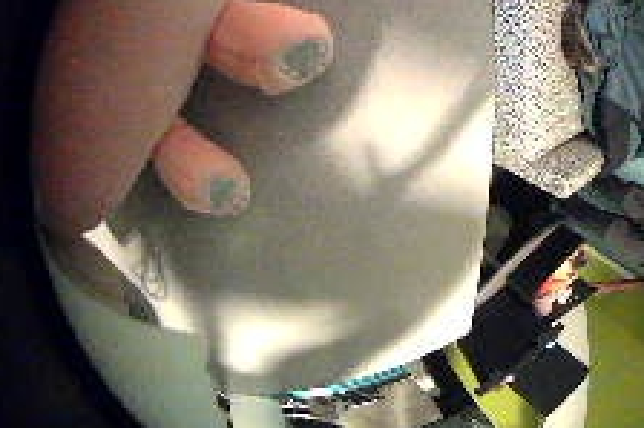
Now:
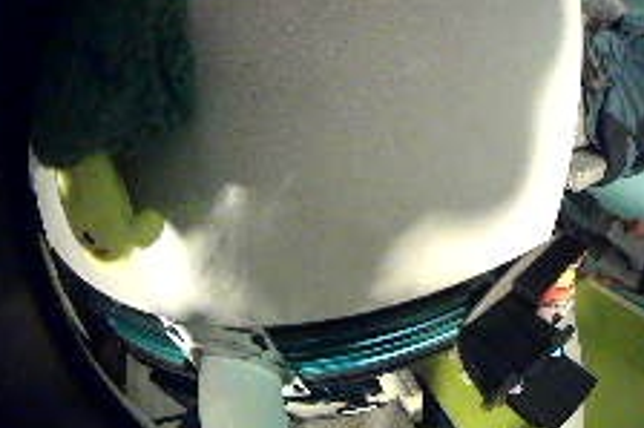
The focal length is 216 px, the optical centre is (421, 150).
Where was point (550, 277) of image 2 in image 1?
[545, 273]
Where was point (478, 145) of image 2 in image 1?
[322, 339]
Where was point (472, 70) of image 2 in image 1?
[280, 312]
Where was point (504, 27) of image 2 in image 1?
[295, 269]
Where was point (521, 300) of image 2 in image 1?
[517, 299]
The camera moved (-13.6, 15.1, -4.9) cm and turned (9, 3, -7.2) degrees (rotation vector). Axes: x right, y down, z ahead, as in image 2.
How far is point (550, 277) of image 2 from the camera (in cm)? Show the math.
Match in image 1: (545, 273)
Lens distortion: too large to triangulate
Depth ≈ 69.1 cm
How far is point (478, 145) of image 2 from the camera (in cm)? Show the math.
Match in image 1: (322, 339)
Lens distortion: too large to triangulate
Depth ≈ 14.0 cm
